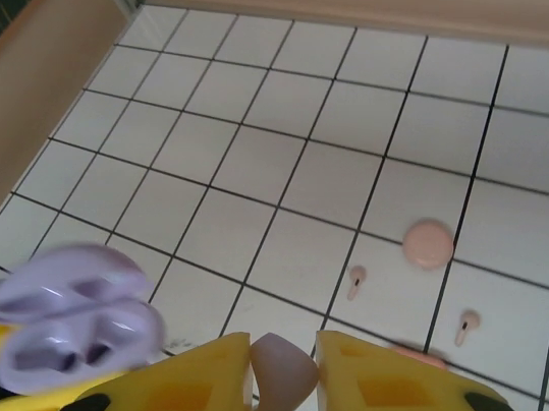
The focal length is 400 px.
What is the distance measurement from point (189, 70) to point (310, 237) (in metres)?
0.34

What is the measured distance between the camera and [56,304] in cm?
12.7

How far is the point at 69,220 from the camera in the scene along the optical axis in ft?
1.81

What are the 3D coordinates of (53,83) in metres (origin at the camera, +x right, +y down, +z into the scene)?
(-0.376, -0.207, 0.679)

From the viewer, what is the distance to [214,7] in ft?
2.22

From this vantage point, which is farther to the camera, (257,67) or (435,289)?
(257,67)

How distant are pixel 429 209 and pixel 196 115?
343 millimetres

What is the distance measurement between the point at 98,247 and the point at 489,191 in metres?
0.42

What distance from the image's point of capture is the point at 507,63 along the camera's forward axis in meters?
0.49

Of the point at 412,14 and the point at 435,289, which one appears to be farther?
the point at 412,14

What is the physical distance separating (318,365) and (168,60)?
0.65m

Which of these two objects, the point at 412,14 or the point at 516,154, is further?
the point at 412,14

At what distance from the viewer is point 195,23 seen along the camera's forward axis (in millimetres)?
668

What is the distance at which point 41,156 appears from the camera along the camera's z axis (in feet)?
2.03

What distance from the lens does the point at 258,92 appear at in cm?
57.1

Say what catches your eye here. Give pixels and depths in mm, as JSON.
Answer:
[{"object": "tiny lilac stemmed plastic earbud", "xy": [281, 376], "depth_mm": 89}, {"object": "pale pink round plastic case", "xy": [426, 244], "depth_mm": 408}]

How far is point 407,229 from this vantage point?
17.18 inches

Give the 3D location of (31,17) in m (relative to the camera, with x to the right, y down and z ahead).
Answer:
(-0.381, -0.294, 0.623)
